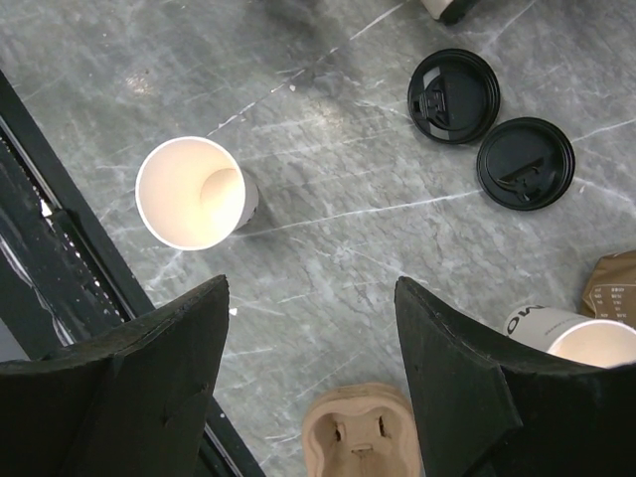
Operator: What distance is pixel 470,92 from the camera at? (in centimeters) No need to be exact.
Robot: 39
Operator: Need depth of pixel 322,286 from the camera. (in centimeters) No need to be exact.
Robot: 42
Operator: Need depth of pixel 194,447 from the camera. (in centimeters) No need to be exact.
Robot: 11
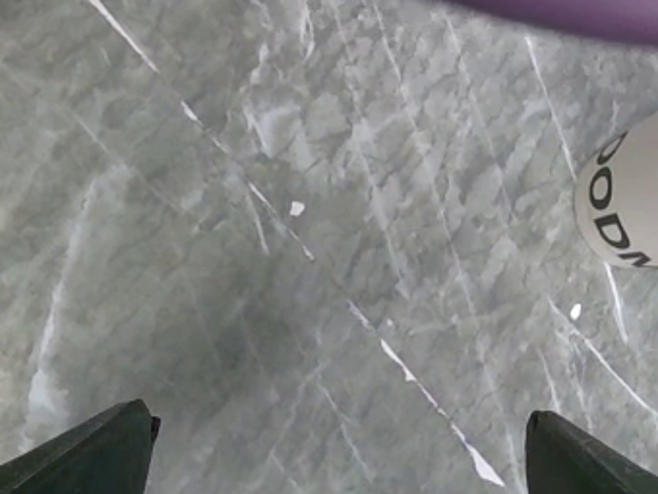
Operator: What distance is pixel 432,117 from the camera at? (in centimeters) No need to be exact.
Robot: 35
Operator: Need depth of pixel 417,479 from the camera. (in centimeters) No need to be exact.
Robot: 31
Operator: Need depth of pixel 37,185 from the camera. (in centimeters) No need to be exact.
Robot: 29
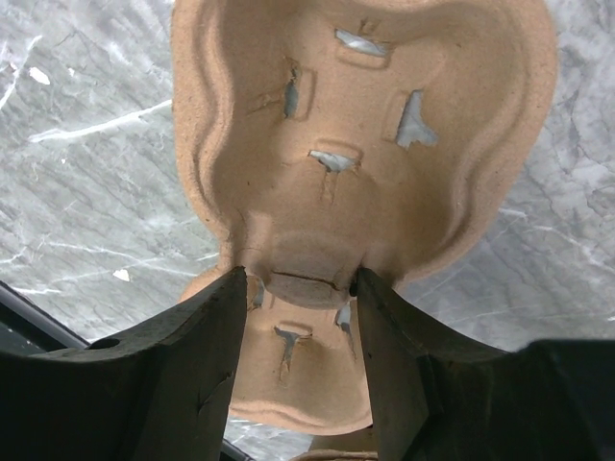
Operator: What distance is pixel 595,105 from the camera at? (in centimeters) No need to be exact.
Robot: 14
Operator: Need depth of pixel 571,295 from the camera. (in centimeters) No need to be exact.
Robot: 18
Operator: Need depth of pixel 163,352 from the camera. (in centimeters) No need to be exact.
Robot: 7
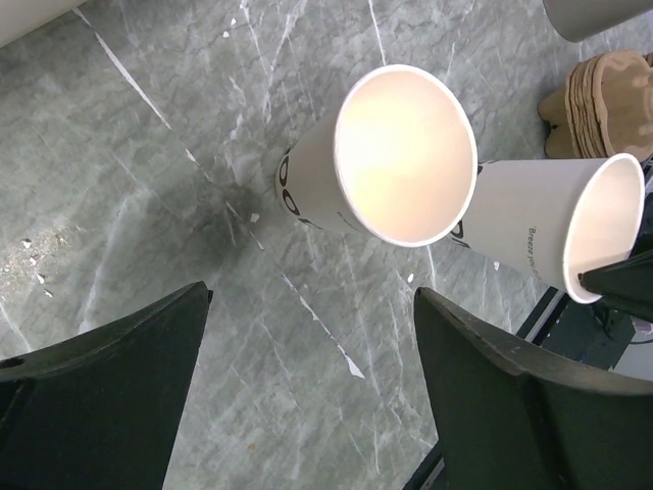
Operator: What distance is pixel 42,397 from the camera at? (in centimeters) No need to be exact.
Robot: 6
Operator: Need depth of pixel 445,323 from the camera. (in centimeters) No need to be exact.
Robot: 11
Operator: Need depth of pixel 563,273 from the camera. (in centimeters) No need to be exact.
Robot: 22
